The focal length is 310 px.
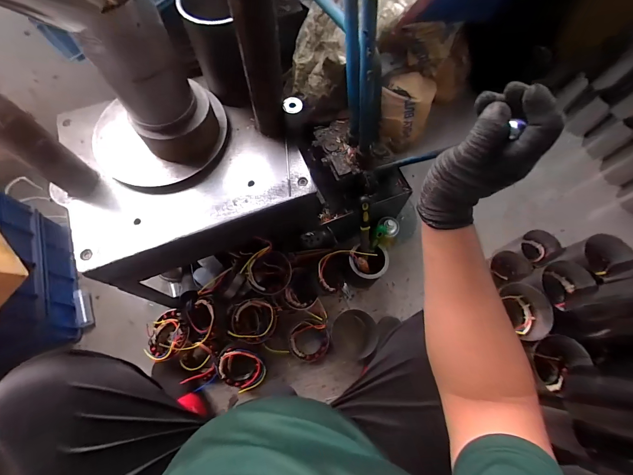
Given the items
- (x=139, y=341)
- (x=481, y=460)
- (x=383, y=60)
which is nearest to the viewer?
(x=481, y=460)

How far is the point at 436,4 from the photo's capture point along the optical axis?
93.9 cm

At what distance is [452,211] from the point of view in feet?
1.122

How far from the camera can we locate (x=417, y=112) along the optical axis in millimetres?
1084

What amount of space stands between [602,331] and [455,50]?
1047mm

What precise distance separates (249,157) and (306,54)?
321 millimetres

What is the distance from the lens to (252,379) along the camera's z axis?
0.810m

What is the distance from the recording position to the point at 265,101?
581mm

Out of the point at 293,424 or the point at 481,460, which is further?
the point at 293,424

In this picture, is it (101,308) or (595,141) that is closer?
(101,308)

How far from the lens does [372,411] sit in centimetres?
49.5

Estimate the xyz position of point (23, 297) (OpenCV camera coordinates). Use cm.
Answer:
(-74.2, 15.3, 77.5)

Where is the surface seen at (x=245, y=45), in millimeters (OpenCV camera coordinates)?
(-112, -304, 485)

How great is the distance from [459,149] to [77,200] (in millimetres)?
676

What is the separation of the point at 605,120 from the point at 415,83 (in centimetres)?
78.3

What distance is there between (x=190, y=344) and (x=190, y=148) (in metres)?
0.517

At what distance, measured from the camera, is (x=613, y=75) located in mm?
1020

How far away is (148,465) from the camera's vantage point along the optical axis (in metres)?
0.480

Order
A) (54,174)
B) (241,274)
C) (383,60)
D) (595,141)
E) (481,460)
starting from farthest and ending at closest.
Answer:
(595,141) → (383,60) → (241,274) → (54,174) → (481,460)

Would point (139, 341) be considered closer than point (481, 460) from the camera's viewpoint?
No

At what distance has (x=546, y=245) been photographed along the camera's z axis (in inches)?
36.32

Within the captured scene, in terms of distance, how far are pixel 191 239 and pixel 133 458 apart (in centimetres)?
47.0

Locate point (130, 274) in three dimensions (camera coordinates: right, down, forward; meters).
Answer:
(-0.451, 0.090, 0.743)
